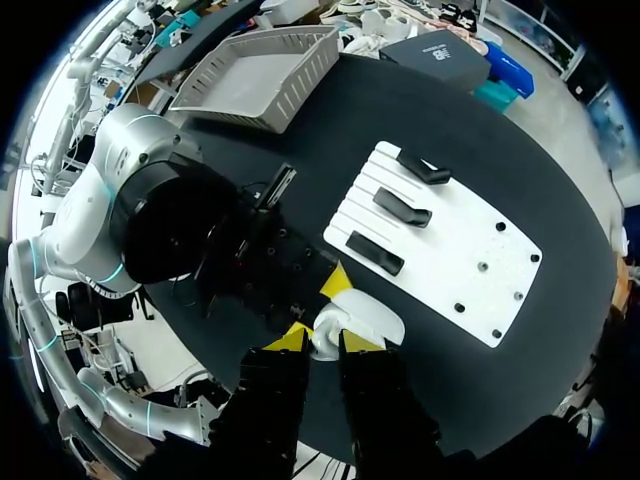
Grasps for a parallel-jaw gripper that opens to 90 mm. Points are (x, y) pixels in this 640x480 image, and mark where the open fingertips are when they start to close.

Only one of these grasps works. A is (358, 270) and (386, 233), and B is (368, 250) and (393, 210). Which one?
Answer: A

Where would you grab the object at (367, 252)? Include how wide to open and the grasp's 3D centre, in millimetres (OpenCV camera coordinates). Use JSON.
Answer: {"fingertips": [[365, 267], [384, 237]], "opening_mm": 42, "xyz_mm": [61, 2, 246]}

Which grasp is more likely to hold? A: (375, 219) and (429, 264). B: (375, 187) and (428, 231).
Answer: B

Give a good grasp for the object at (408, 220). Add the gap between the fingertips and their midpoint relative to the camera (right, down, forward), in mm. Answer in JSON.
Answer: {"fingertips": [[391, 226], [408, 196]], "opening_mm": 43, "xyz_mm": [91, -49, 239]}

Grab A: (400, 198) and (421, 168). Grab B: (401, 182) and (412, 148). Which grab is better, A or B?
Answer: B

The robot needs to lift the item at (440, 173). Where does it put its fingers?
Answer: [[414, 184], [427, 159]]

